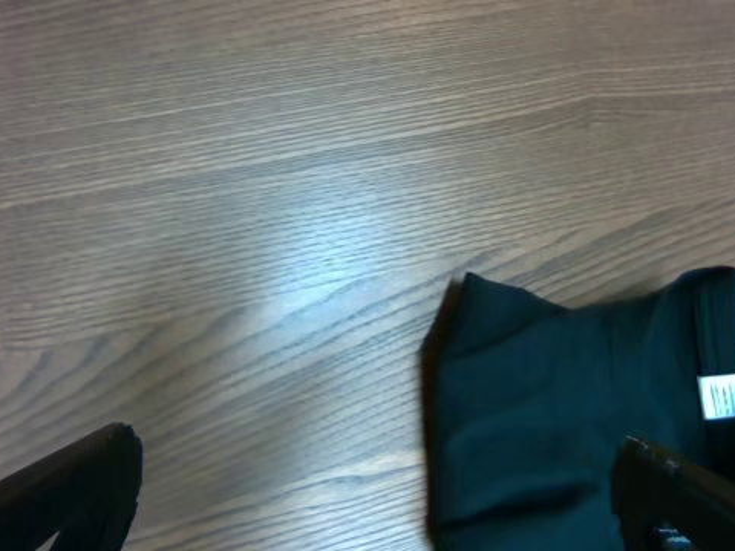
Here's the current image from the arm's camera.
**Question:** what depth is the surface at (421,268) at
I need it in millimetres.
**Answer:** That's 356 mm.

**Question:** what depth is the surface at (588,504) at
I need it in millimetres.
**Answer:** That's 352 mm.

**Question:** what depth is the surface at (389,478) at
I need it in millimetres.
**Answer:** That's 338 mm.

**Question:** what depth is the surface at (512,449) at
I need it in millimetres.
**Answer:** That's 350 mm.

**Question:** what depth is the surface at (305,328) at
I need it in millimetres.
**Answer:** That's 335 mm.

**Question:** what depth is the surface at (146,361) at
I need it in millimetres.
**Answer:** That's 313 mm.

